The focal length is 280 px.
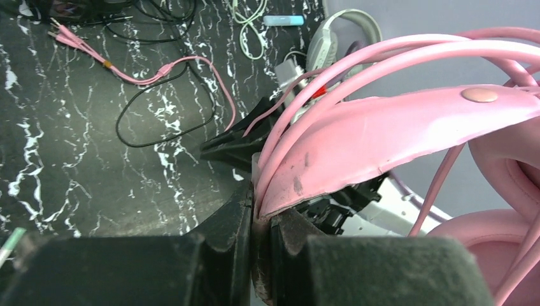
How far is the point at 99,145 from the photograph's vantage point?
46.6 centimetres

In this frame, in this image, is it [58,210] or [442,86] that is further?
[442,86]

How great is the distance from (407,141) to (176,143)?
49.7cm

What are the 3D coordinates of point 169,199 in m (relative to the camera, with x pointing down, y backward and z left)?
(0.083, -0.527, 0.183)

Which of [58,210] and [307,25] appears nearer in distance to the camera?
[58,210]

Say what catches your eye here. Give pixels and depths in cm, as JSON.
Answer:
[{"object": "pink headband", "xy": [382, 141], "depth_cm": 9.8}]

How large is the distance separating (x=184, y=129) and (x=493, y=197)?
67.6cm

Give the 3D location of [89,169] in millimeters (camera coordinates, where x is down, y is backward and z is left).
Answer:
(23, -456, 293)

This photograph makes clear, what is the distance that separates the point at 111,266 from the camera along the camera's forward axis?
0.104 ft

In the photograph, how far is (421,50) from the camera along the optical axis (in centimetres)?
9.8

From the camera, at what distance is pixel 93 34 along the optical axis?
0.467 metres

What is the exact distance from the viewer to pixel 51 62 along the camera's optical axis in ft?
1.419

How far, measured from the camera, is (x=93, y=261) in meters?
0.032

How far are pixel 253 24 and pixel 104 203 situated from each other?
49.5cm

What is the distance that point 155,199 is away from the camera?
51.3 centimetres

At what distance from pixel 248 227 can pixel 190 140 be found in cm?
48.7

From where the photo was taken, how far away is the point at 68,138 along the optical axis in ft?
1.447

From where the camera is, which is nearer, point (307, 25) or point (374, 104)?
point (374, 104)
